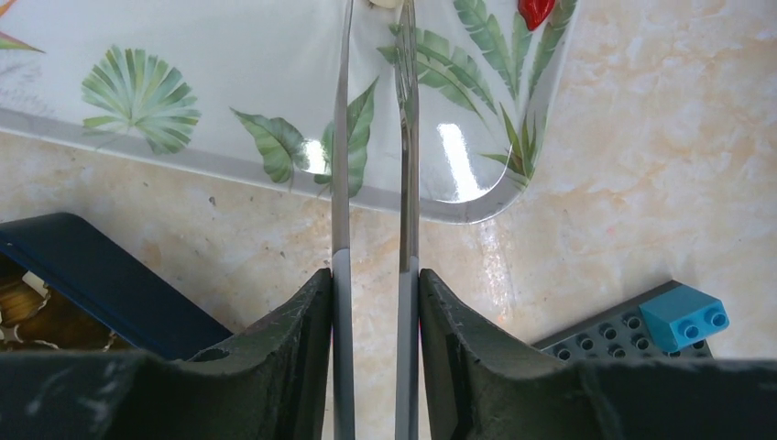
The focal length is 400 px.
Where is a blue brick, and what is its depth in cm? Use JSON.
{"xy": [683, 315], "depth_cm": 22.6}
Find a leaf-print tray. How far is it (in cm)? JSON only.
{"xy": [181, 84], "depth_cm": 23.7}
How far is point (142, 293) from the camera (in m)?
0.240
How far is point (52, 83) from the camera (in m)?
0.238
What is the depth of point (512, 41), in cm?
23.2
